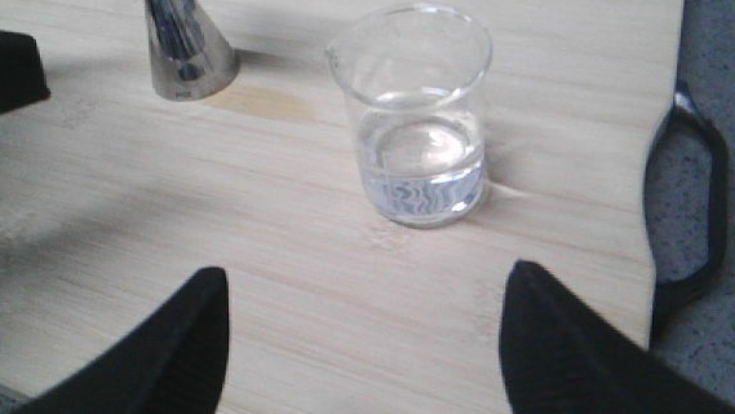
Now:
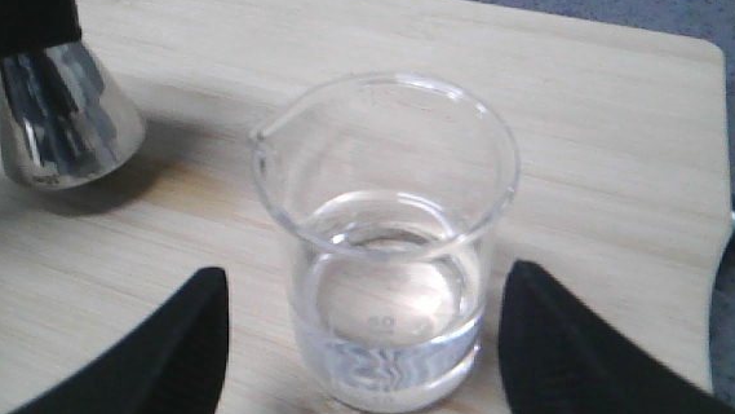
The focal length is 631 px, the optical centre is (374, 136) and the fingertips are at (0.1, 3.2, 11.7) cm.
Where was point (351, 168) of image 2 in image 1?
[391, 71]
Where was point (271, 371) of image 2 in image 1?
[348, 209]
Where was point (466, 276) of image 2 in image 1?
[470, 134]
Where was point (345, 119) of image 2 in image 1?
[384, 40]
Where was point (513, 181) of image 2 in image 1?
[487, 61]
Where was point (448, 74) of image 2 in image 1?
[463, 7]
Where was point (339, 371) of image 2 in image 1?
[392, 199]
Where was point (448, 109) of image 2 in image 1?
[450, 24]
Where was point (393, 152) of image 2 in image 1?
[417, 56]
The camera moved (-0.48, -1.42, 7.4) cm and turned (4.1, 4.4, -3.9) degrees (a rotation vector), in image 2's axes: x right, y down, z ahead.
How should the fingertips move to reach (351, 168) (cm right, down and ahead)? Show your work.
Match in image 1: (391, 71)
Lens distortion: small
Without the rotation = (391, 71) rotated by (-4.1, -4.4, 3.9) degrees = (345, 116)
Disparity in y = 116 − 168 = -52 px
Pixels from centre = 116 − 136 = -20 px
Depth = (focal length × move down − pixels from centre × move ahead) / disparity = (631 × (-1.42) − (-20) × 7.4) / (-52) = (-896.02 − (-148)) / (-52) = -748.02 / (-52) = 14.4 cm
Right of the camera = (x − centre x) × depth / focal length = (351 − 374) × 14.4 / 631 = -0.5 cm
Down from the camera = (y − centre y) × depth / focal length = (168 − 136) × 14.4 / 631 = 0.7 cm
Offset = (right, down, depth) − fingertips = (-0.5, 0.7, 14.4) − (0.1, 3.2, 11.7) = (-0.6, -2.5, 2.7) cm
Between the fingers? no
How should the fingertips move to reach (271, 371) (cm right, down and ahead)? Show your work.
Match in image 1: (348, 209)
Lens distortion: small
Without the rotation = (348, 209) rotated by (-4.1, -4.4, 3.9) degrees = (292, 252)
Disparity in y = 252 − 371 = -119 px
Pixels from centre = 252 − 136 = 116 px
Depth = (focal length × move down − pixels from centre × move ahead) / disparity = (631 × (-1.42) − 116 × 7.4) / (-119) = (-896.02 − 858.4) / (-119) = -1754.42 / (-119) = 14.7 cm
Right of the camera = (x − centre x) × depth / focal length = (271 − 374) × 14.7 / 631 = -2.4 cm
Down from the camera = (y − centre y) × depth / focal length = (371 − 136) × 14.7 / 631 = 5.5 cm
Offset = (right, down, depth) − fingertips = (-2.4, 5.5, 14.7) − (0.1, 3.2, 11.7) = (-2.5, 2.3, 3.0) cm
Between the fingers? no
